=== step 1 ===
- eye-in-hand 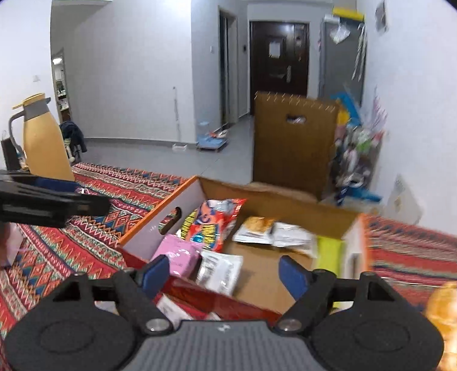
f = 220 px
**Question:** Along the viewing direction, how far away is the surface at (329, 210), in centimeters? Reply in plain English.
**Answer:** The distance between the lens and the surface at (329, 210) is 36.1 cm.

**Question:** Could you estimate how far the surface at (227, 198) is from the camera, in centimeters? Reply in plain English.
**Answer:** The photo places the surface at (227, 198) at a depth of 43.7 cm.

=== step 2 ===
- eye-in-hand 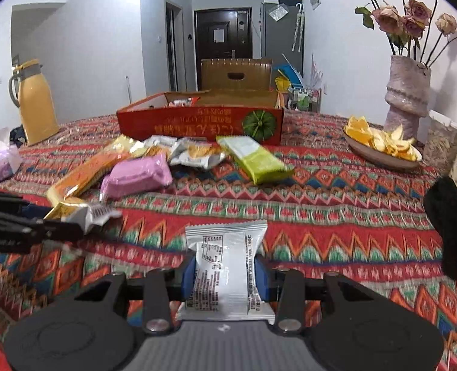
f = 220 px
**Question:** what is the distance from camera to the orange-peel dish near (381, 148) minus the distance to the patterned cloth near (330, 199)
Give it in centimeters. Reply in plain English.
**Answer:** The extra depth of the orange-peel dish near (381, 148) over the patterned cloth near (330, 199) is 6.8 cm.

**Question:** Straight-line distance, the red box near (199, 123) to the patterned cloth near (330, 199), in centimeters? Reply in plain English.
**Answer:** Between the red box near (199, 123) and the patterned cloth near (330, 199), the distance is 25.6 cm.

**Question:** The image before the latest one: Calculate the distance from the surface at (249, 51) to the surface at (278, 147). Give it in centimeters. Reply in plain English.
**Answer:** Taking depth into account, the surface at (249, 51) and the surface at (278, 147) are 385.1 cm apart.

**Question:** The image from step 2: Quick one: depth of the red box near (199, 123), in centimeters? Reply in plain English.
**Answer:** Looking through the camera, the red box near (199, 123) is about 38.9 cm away.

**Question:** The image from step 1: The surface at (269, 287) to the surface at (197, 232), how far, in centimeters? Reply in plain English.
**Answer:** A string stretched from the surface at (269, 287) to the surface at (197, 232) would measure 14.9 cm.

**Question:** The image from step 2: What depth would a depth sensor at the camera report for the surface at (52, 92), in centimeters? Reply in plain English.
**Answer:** The distance from the camera to the surface at (52, 92) comes out to 260.3 cm.

